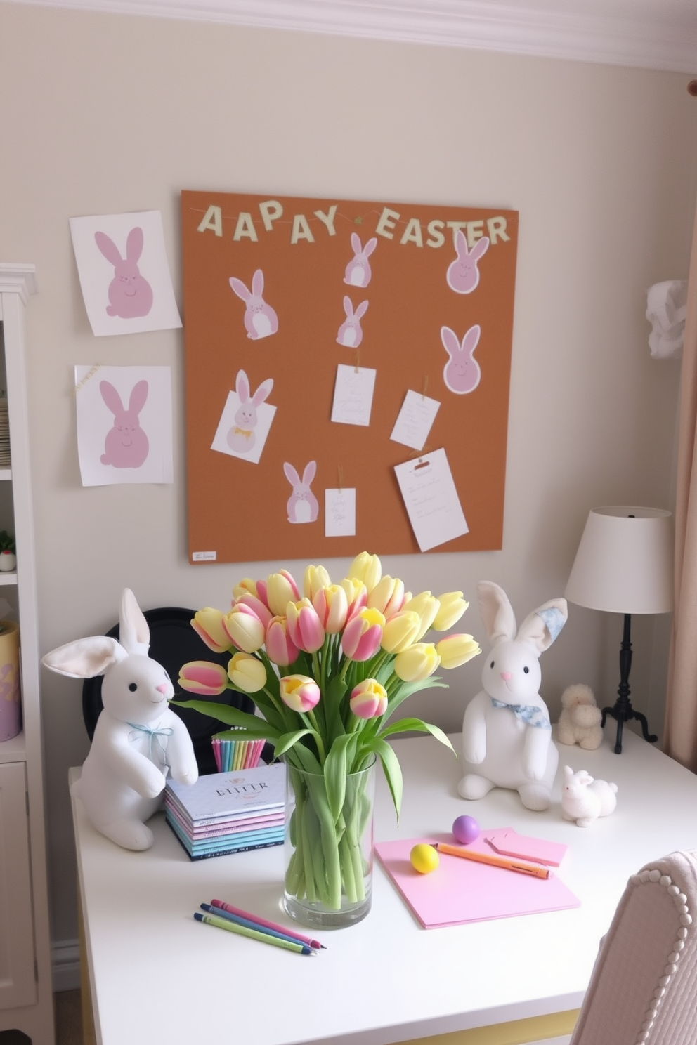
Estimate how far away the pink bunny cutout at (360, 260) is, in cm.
205.1
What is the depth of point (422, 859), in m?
1.540
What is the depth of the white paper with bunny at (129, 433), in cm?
197.2
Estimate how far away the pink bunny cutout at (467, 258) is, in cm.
211.9
